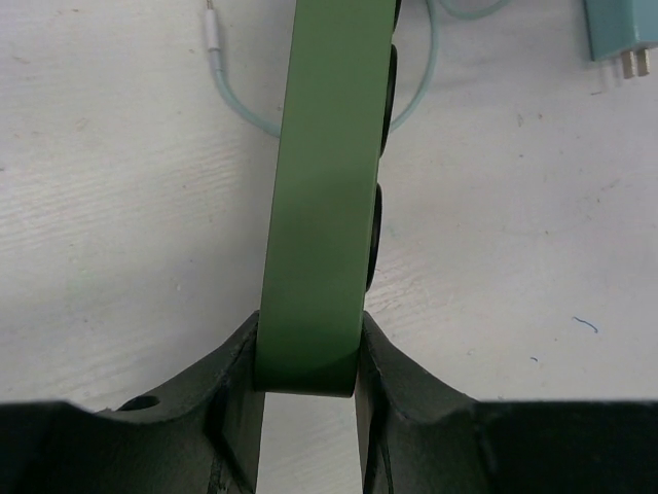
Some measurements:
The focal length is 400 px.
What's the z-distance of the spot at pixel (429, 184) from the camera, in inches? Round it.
8 inches.

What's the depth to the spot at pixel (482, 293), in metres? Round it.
0.23 metres.

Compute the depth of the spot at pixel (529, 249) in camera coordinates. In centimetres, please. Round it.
24 centimetres.

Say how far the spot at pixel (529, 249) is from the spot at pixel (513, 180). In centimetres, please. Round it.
4 centimetres.

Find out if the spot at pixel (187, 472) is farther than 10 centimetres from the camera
No.

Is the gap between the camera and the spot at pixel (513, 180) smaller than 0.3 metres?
Yes.

